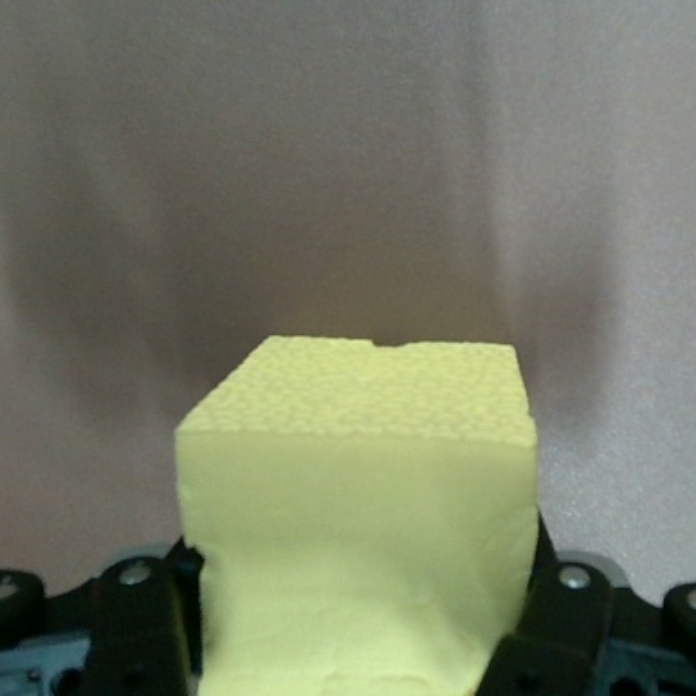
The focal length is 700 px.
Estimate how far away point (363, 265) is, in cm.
16.5
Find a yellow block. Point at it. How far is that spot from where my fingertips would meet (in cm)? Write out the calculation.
Where the fingertips would meet: at (378, 535), depth: about 16.4 cm
Yellow block: at (357, 475), depth: about 11.2 cm
Forward = object depth - fingertip depth = 11.2 - 16.4 = -5.2 cm
Right of the fingertips: about 0.0 cm
Down from the fingertips: about -3.0 cm
Straight-line distance = sqrt(forward^2 + right^2 + down^2) = sqrt((-5.2)^2 + 0.0^2 + (-3.0)^2) = 6.0 cm
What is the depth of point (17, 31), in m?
0.160
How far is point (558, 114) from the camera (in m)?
0.157
